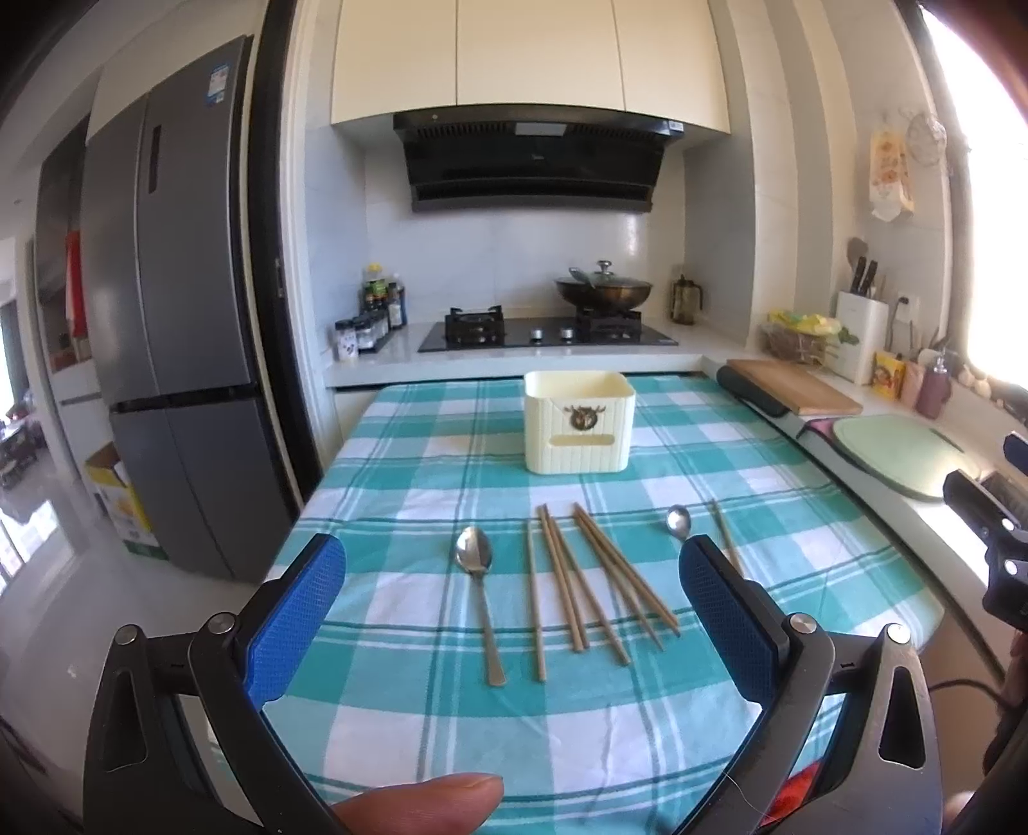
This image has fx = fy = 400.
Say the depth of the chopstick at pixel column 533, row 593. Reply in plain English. Its depth is about 0.390 m.
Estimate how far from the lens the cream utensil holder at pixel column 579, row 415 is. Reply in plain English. Depth: 0.561 m.
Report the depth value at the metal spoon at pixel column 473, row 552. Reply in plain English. The depth is 0.432 m.
